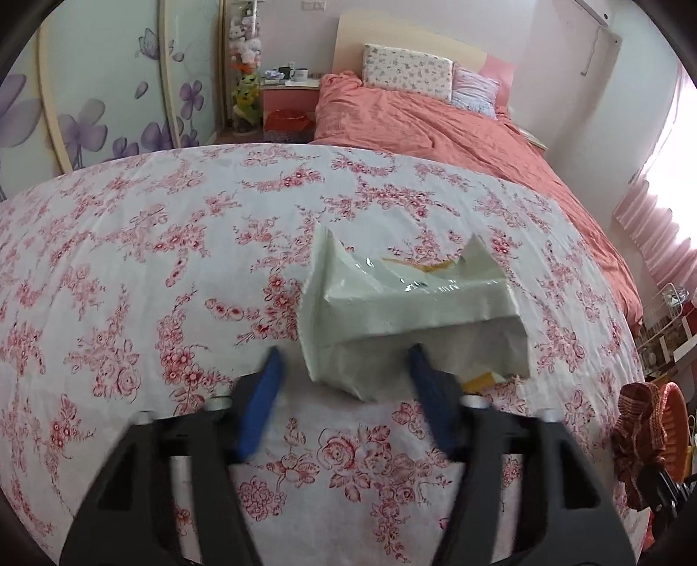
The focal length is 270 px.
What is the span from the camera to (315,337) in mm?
111

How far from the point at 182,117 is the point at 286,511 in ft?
6.080

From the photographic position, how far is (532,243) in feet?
0.725

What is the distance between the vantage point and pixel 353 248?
177 millimetres

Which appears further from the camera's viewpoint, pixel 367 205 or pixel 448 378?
pixel 367 205

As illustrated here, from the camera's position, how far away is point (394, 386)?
12.0cm

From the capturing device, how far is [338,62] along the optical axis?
4.851ft

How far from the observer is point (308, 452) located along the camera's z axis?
10.2 centimetres

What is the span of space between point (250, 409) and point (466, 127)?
5.551 ft

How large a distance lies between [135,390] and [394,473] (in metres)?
0.136

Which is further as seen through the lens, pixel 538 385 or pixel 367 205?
pixel 367 205

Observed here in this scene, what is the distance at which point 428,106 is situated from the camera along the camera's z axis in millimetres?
1375

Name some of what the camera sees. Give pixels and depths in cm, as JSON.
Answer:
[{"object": "torn white mailer bag", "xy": [405, 305], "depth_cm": 10.9}, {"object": "floral-clothed table", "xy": [131, 261], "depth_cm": 14.5}]

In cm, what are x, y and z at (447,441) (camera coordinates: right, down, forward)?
(3.0, 4.7, 6.6)

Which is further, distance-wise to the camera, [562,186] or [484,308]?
[562,186]

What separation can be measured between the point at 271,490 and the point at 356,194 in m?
0.212

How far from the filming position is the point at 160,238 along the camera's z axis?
161mm

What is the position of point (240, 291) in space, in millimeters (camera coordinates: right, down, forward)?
(-61, 4, 146)
